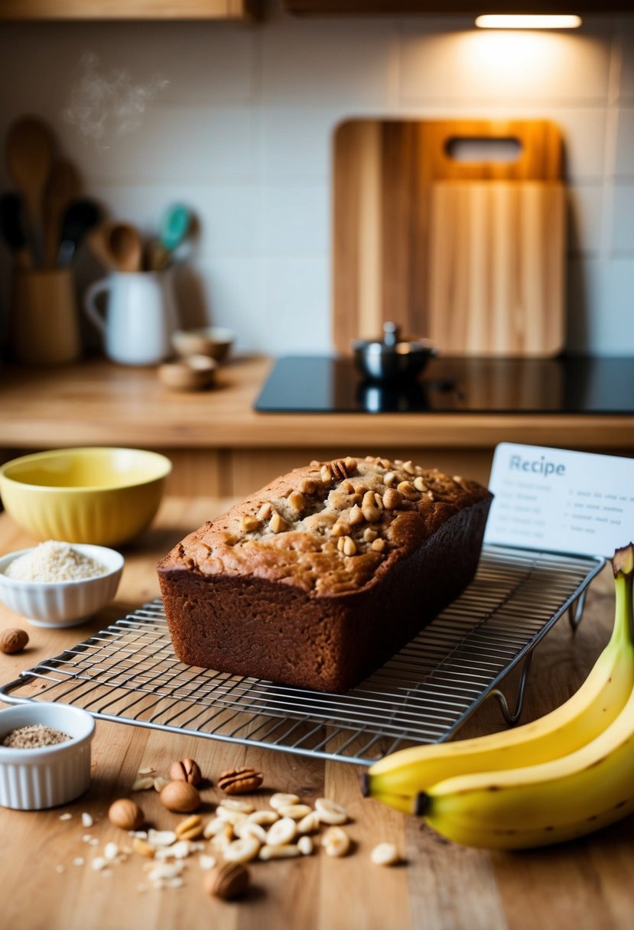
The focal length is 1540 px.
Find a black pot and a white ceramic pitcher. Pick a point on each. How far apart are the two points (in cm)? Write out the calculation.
Black pot: at (391, 356), depth ≈ 195.4 cm
White ceramic pitcher: at (134, 315), depth ≈ 213.4 cm
Difference across the image ≈ 35.6 cm
Depth difference = 213.4 - 195.4 = 18.0 cm
Distance = sqrt(difference across the image^2 + depth difference^2) = sqrt(35.6^2 + 18.0^2) = 39.9 cm
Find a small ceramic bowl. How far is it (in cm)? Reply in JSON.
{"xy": [203, 343], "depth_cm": 210.2}
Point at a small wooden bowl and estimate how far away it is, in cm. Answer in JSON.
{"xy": [188, 373], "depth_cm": 197.4}
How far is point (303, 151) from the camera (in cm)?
213.9
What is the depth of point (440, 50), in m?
2.09
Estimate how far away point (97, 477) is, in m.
1.58
